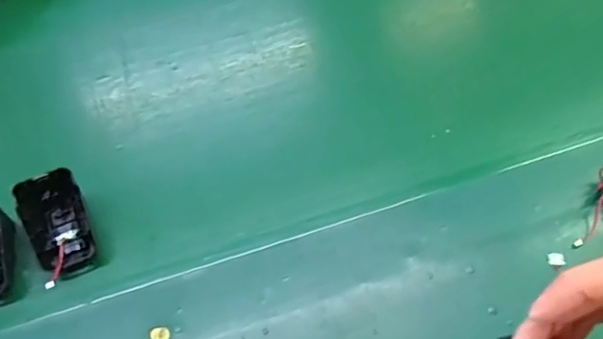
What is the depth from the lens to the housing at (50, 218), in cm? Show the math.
Opposite edges: (39, 175), (74, 271)
Physical span across the view ≈ 7.3 cm
Span in the image = √((74 − 39)² + (271 − 175)²) = 102 px
Focal length ≈ 550 px
Distance = focal length × physical span / span in the image = 550 × 7.3 / 102 = 39.4 cm
